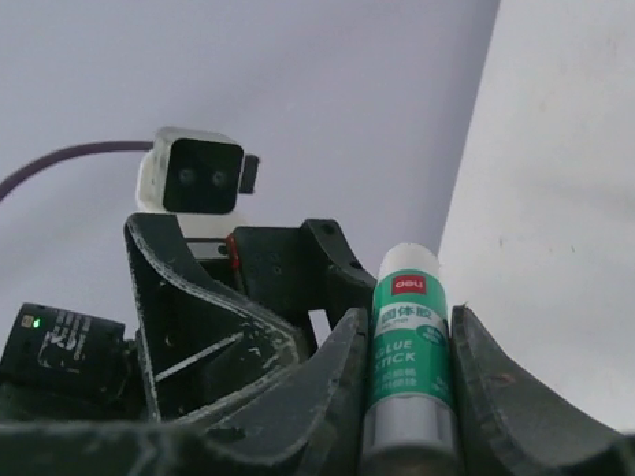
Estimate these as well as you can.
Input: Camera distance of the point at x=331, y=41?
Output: About 78.8 centimetres.
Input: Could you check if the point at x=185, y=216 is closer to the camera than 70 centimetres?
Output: Yep.
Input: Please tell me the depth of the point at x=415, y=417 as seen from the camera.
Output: About 10.2 centimetres.
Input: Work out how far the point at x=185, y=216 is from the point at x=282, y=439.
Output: About 27.3 centimetres.
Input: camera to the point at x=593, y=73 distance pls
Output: About 54.5 centimetres.
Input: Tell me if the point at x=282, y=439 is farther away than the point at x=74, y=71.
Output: Nope.
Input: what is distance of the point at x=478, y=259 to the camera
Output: About 70.2 centimetres.
